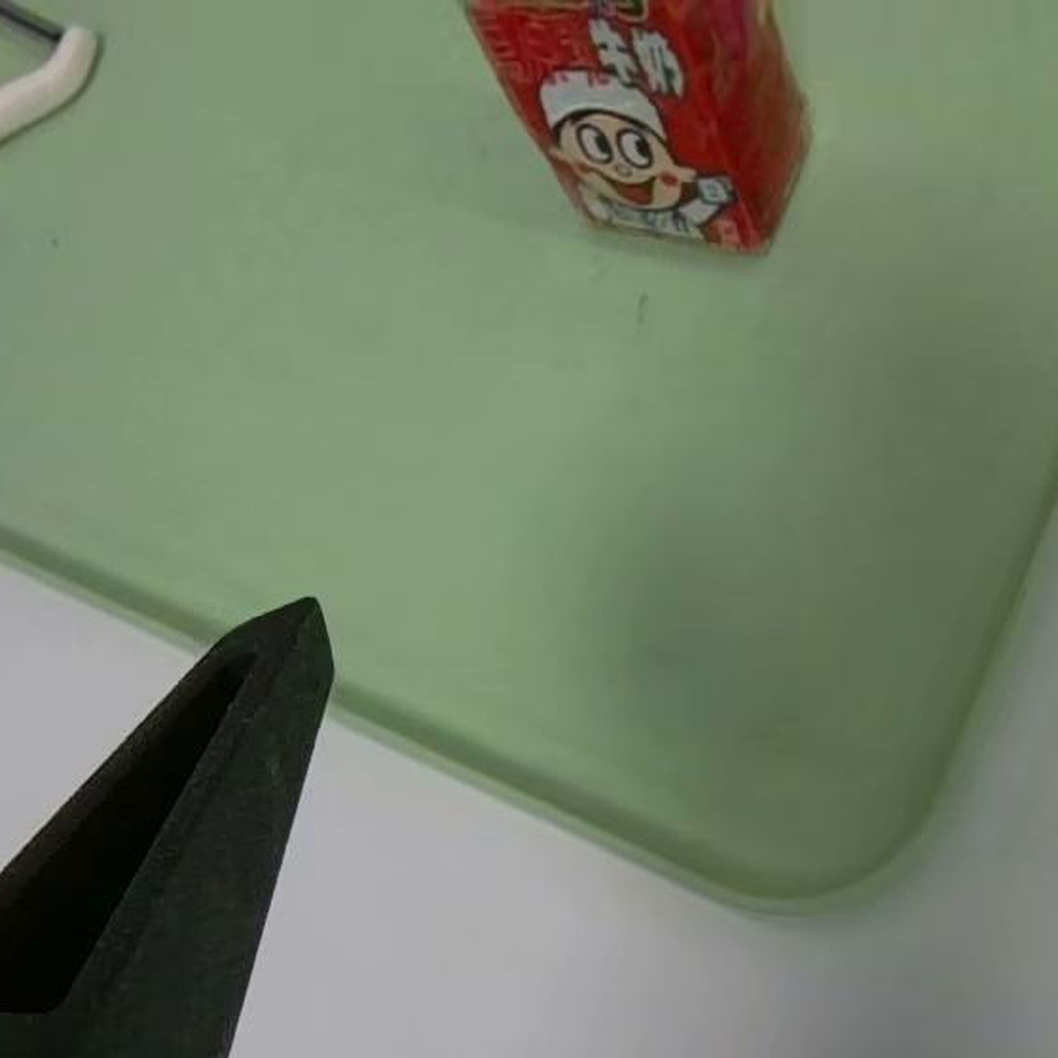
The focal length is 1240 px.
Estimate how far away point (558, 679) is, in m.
0.277
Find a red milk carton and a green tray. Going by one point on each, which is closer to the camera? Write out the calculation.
Red milk carton: at (649, 82), depth ≈ 23.1 cm
Green tray: at (649, 476), depth ≈ 27.9 cm
Compare the depths: 23.1 < 27.9
Answer: red milk carton
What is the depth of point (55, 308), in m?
0.345
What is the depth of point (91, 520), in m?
0.328
